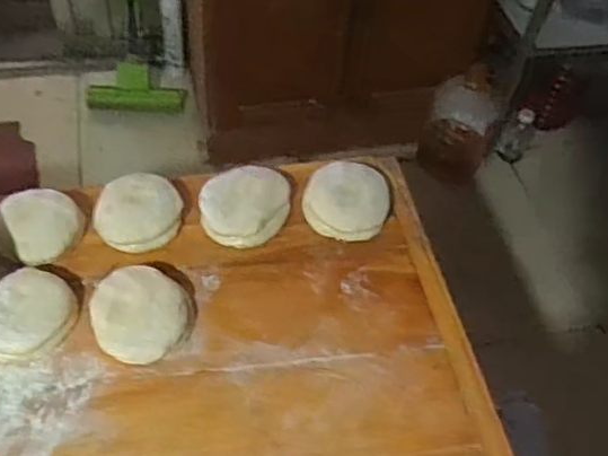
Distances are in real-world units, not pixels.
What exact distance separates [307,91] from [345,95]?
0.344 feet

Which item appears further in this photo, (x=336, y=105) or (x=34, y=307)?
(x=336, y=105)

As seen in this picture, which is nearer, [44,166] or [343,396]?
[343,396]

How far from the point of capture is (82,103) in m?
2.155

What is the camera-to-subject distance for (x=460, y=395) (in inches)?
27.12

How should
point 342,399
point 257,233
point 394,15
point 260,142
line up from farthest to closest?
point 260,142 → point 394,15 → point 257,233 → point 342,399

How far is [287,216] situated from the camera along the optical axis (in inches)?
31.74

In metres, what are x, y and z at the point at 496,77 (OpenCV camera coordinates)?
(0.512, -0.401, 1.894)

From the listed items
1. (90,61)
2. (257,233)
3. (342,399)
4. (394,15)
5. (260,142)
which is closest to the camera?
(342,399)

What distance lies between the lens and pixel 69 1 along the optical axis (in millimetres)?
2156

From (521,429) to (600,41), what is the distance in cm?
126.0

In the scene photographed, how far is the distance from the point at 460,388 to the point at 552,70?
5.557 ft

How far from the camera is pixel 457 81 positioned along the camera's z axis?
1.866 m

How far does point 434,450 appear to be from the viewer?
65.0cm

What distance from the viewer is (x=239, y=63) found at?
187.3 centimetres

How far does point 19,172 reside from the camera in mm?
2016

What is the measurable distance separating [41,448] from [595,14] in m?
1.905

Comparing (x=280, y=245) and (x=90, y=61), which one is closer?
(x=280, y=245)

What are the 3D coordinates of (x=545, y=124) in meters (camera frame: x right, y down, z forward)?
(0.759, -0.325, 2.249)

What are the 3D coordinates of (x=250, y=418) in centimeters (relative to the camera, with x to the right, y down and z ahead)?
(-5.0, 18.1, 66.7)

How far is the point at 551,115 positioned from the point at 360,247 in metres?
1.662

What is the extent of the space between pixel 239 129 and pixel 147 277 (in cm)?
133.5

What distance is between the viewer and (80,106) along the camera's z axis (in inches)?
84.60
